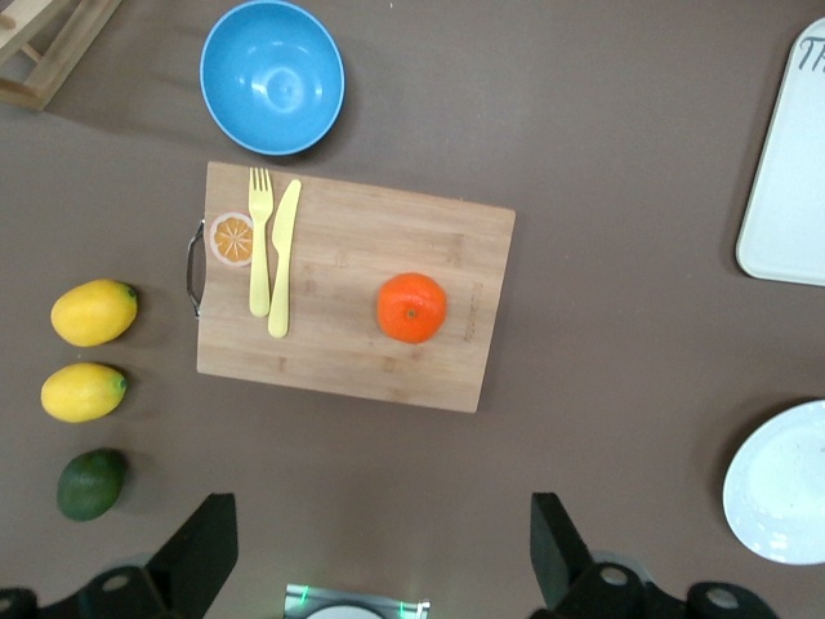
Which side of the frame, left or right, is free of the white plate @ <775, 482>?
left
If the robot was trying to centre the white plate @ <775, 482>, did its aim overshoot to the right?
no
